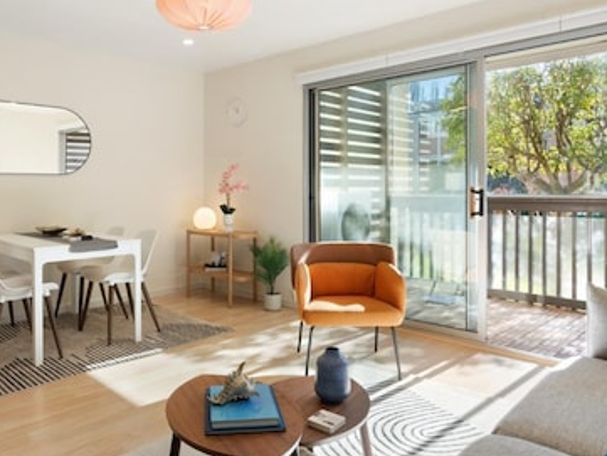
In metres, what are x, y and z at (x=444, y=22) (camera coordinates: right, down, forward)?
(0.99, -1.47, 3.70)

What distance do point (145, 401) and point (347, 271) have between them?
4.93ft

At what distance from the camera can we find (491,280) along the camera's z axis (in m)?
5.46

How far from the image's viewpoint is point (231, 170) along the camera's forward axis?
5.00m

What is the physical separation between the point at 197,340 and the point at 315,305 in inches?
42.7

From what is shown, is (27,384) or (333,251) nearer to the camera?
(27,384)

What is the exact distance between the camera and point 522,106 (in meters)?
5.31

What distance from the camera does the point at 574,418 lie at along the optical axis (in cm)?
170

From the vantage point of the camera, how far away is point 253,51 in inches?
181

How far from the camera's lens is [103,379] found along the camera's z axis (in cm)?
286

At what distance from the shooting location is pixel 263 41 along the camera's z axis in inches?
169

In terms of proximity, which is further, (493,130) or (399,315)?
(493,130)

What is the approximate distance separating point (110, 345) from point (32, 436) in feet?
4.07

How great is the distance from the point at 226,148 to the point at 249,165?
0.40 meters

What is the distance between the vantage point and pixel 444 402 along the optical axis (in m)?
2.73

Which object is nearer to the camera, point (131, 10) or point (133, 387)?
point (133, 387)

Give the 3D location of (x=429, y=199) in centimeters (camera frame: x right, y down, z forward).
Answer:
(94, -22, 395)

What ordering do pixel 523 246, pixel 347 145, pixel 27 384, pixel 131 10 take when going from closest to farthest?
pixel 27 384, pixel 131 10, pixel 347 145, pixel 523 246

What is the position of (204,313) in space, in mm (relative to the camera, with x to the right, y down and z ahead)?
(-887, 752, 4397)

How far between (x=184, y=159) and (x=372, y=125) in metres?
2.12

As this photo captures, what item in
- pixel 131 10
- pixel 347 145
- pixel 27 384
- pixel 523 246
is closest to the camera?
pixel 27 384

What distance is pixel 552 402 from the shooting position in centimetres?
180

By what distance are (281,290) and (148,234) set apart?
1.45m
